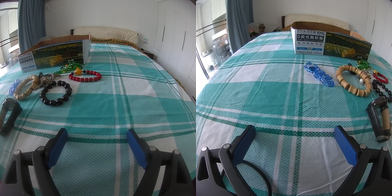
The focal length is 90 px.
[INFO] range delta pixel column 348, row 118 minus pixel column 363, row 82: -53mm
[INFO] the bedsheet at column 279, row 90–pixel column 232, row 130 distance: 101mm
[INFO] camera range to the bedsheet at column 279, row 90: 157mm
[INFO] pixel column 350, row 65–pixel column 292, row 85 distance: 166mm
